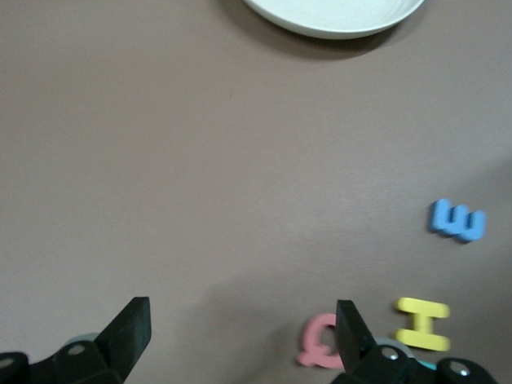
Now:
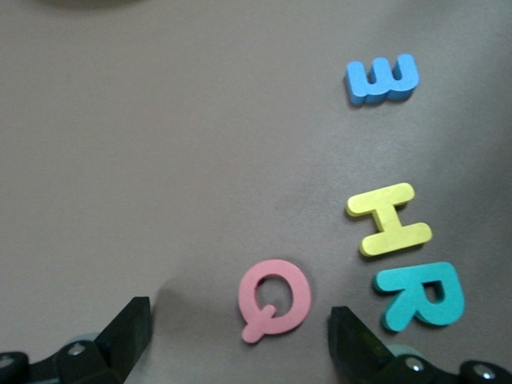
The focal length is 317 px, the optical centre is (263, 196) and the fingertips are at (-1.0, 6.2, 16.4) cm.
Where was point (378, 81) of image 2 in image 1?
[455, 222]
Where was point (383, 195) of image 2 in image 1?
[427, 307]
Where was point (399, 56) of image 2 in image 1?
[478, 211]
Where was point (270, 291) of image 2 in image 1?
[328, 336]
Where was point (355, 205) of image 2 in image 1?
[404, 304]
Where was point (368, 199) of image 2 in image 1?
[416, 305]
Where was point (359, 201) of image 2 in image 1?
[409, 304]
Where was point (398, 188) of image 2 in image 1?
[439, 307]
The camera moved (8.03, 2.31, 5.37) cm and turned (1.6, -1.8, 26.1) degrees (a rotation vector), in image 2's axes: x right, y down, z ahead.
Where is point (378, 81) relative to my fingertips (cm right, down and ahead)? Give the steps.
Same point in image 1: (455, 222)
Lens distortion: small
With the camera's turn undone = (455, 222) rotated by (-1.6, 1.8, -26.1) degrees = (462, 140)
Parallax in x = 462 − 378 = 84 px
Pixels from centre = 462 − 263 = 199 px
Depth = (focal length × move right − pixels from centre × move ahead) ÷ parallax = (317 × 8.03 − 199 × 5.37) ÷ 84 = (2545.51 − 1068.63) ÷ 84 = 1476.88 ÷ 84 = 17.6 cm
Right of the camera = (x − centre x) × depth ÷ focal length = (378 − 263) × 17.6 ÷ 317 = 6.4 cm
Down from the camera = (y − centre y) × depth ÷ focal length = (81 − 196) × 17.6 ÷ 317 = -6.4 cm
Offset = (right, down, depth) − fingertips = (6.4, -6.4, 17.6) − (-1.0, 6.2, 16.4) = (7.4, -12.6, 1.2) cm
Would closing now pinch that exact spot? no
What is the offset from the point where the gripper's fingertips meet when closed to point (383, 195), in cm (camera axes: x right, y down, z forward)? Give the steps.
Same point in image 1: (427, 307)
Lens distortion: small
With the camera's turn undone = (427, 307) rotated by (-1.6, 1.8, -26.1) degrees = (476, 231)
Parallax in x = 476 − 383 = 93 px
Pixels from centre = 476 − 263 = 213 px
Depth = (focal length × move right − pixels from centre × move ahead) ÷ parallax = (317 × 8.03 − 213 × 5.37) ÷ 93 = (2545.51 − 1143.81) ÷ 93 = 1401.7 ÷ 93 = 15.1 cm
Right of the camera = (x − centre x) × depth ÷ focal length = (383 − 263) × 15.1 ÷ 317 = 5.7 cm
Down from the camera = (y − centre y) × depth ÷ focal length = (195 − 196) × 15.1 ÷ 317 = 0.0 cm
Offset = (right, down, depth) − fingertips = (5.7, 0.0, 15.1) − (-1.0, 6.2, 16.4) = (6.7, -6.2, -1.3) cm
Would closing now pinch that exact spot? no
